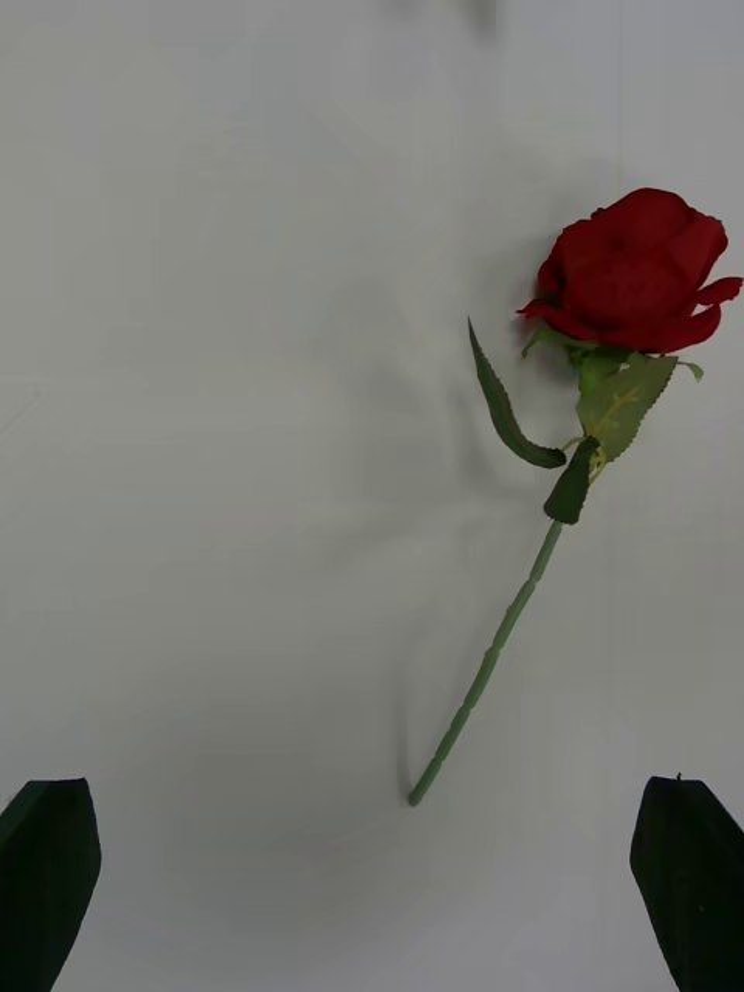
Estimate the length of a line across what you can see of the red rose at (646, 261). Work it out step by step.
Real span ≈ 6.6 cm
Endpoints: (610, 345), (676, 196)
Span in the image = √((676 - 610)² + (345 - 196)²) = 163 px
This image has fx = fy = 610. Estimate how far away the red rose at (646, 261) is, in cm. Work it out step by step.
Distance from the camera = focal length · real span / span in the image = 610 · 6.6 / 163 = 24.7 cm
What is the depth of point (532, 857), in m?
0.332
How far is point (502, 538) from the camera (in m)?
0.307
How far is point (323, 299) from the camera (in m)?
0.263
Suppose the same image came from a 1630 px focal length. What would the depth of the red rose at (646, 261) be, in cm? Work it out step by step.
Distance from the camera = focal length · real span / span in the image = 1630 · 6.6 / 163 = 66.0 cm
